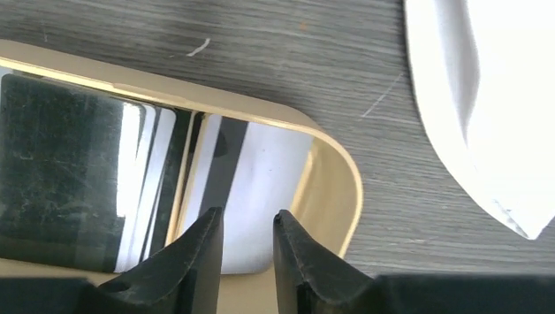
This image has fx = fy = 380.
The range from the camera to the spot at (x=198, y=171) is 173 millimeters.
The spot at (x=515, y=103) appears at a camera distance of 186 millimeters.
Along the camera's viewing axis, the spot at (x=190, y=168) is 171 millimeters out.
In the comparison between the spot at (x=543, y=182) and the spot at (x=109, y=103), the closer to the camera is the spot at (x=109, y=103).
